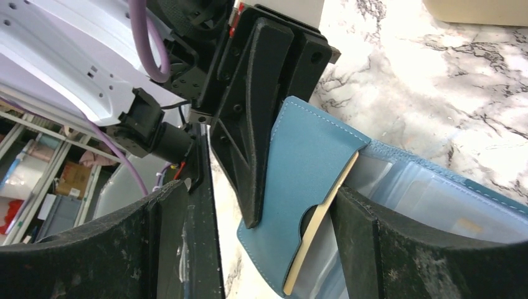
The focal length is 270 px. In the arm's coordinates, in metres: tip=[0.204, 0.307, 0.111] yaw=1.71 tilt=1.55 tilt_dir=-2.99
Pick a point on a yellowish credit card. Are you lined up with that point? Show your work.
Yellowish credit card: at (319, 224)
Where the gripper would land if it went straight down: (352, 235)
Gap right in the picture ~ 0.024 m (measured in the arm's xy plane; from this camera angle, the point appears left of the landing spot)
Gap up in the picture ~ -0.024 m (measured in the arm's xy plane; from this camera angle, the point appears above the landing spot)
Picture right, in the arm's axes = (cos(yaw), sin(yaw)) = (cos(1.71), sin(1.71)) = (-0.139, 0.990)
Picture up, in the arm's axes = (-sin(yaw), cos(yaw)) = (-0.990, -0.139)
Move = gap right * picture right + gap up * picture up = 0.024 * (-0.139, 0.990) + (-0.024) * (-0.990, -0.139) = (0.020, 0.027) m
New position = tip + move = (0.204, 0.307) + (0.020, 0.027) = (0.224, 0.334) m
Distance to move = sqrt(0.020**2 + 0.027**2) = 0.034 m
Lined up (within 0.02 m)? 0.034 >= 0.02, so no
